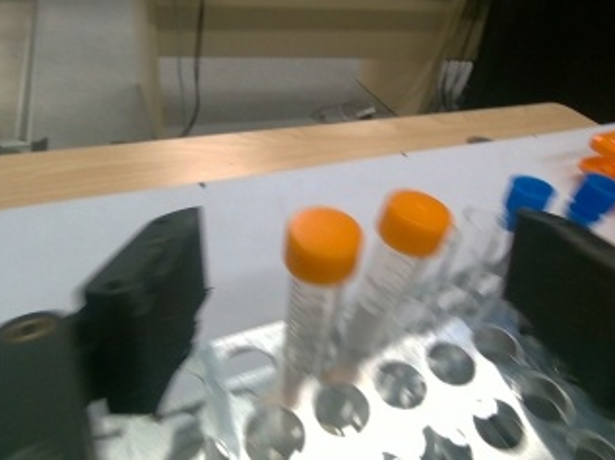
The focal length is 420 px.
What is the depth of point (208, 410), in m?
0.128
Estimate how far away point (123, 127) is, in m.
1.663
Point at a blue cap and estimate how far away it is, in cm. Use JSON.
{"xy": [598, 195], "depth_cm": 16.2}
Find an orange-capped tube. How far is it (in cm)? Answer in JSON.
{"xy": [323, 247], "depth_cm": 10.6}
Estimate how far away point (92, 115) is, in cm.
169.4
